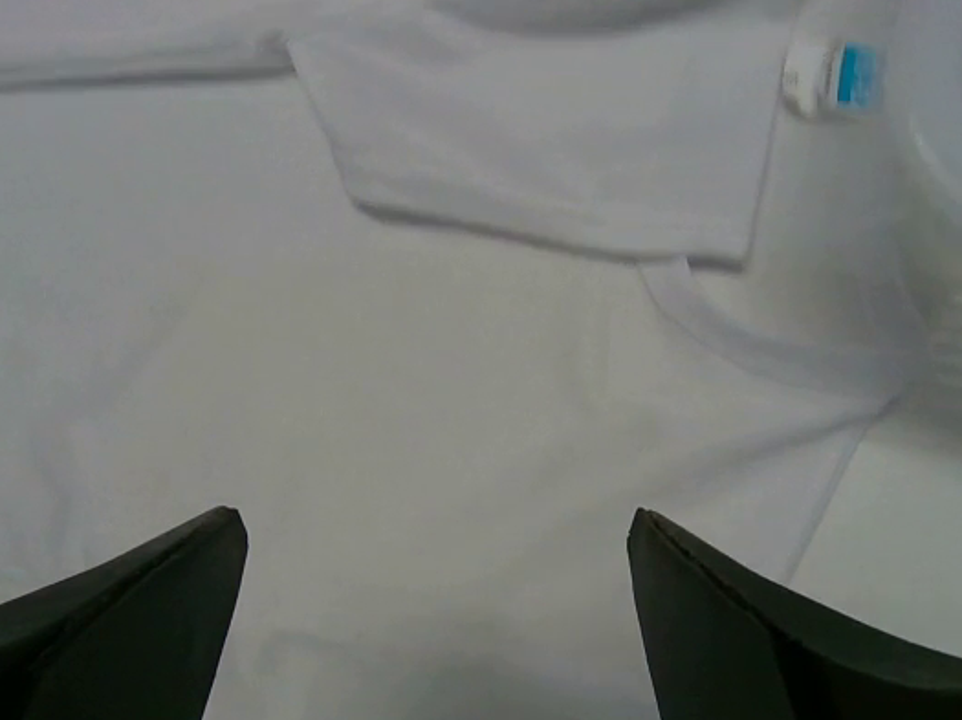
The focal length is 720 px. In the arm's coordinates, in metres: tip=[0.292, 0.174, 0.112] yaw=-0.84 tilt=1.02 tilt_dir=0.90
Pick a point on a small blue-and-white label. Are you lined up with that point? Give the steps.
Small blue-and-white label: at (832, 77)
Spot straight below the gripper: (523, 529)
Error right in the picture ~ 0.103 m
Error up in the picture ~ 0.146 m
Picture right, in the arm's axes = (cos(yaw), sin(yaw)) = (cos(-0.84), sin(-0.84)) = (0.667, -0.745)
Picture up, in the arm's axes = (-sin(yaw), cos(yaw)) = (0.745, 0.667)
Move = error right * picture right + error up * picture up = 0.103 * (0.667, -0.745) + 0.146 * (0.745, 0.667) = (0.177, 0.021) m
Target = tip + move = (0.292, 0.174) + (0.177, 0.021) = (0.469, 0.195) m
Length of the move = sqrt(0.177**2 + 0.021**2) = 0.178 m
Lined up (within 0.02 m)? 0.178 >= 0.02, so no
